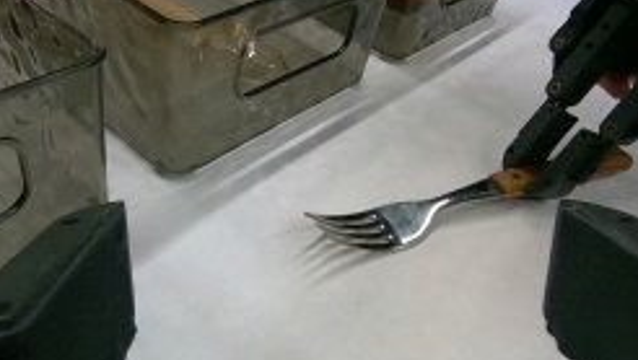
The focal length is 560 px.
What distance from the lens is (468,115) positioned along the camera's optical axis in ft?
1.121

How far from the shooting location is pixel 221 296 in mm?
210

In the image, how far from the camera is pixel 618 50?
266 mm

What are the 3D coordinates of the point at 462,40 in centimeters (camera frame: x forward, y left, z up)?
(41.5, -10.4, 10.2)

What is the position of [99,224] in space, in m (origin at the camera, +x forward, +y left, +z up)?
(0.086, 0.034, -0.007)

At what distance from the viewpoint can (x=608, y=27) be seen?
0.861 feet

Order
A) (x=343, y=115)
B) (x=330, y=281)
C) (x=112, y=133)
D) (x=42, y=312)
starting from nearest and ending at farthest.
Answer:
(x=42, y=312)
(x=330, y=281)
(x=112, y=133)
(x=343, y=115)

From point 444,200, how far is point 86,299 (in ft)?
0.697

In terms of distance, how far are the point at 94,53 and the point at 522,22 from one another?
377mm

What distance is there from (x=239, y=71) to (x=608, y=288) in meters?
0.183

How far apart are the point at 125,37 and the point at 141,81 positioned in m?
0.018

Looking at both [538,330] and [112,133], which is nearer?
[538,330]

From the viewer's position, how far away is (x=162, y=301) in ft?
0.663

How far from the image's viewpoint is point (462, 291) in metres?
0.236

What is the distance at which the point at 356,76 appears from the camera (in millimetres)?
333

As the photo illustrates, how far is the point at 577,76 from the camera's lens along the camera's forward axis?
10.69 inches

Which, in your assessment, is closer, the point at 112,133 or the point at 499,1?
the point at 112,133

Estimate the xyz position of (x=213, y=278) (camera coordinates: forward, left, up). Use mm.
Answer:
(215, 41, -38)

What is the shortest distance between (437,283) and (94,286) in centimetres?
17.9

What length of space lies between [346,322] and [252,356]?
39 millimetres

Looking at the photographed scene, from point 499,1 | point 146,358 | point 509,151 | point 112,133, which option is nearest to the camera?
point 146,358

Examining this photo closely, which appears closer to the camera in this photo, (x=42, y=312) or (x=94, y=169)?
(x=42, y=312)

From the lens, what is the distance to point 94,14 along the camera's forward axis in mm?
226
